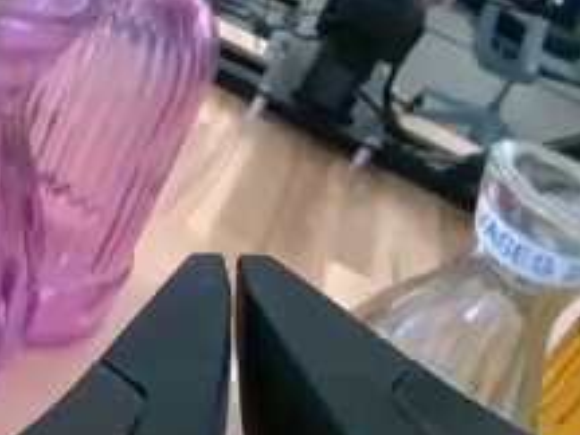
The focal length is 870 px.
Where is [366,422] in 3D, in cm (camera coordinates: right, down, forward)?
(0.5, 1.5, 6.8)

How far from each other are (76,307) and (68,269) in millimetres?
15

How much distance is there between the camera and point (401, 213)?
2.557ft

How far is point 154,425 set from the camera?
6.4 cm

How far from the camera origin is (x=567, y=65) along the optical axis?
10.995 ft

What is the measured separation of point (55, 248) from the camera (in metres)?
0.23

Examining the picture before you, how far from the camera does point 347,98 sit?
832 mm

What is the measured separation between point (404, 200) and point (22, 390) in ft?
2.00

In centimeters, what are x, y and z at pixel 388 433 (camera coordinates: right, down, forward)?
(0.7, 1.6, 6.7)

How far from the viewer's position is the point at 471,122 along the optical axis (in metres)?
3.59

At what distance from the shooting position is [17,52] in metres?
0.16

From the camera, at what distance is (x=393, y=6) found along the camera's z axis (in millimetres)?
775

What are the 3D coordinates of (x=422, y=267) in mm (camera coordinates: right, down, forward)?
(101, 38, 716)

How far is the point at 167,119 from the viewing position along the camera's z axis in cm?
22.3
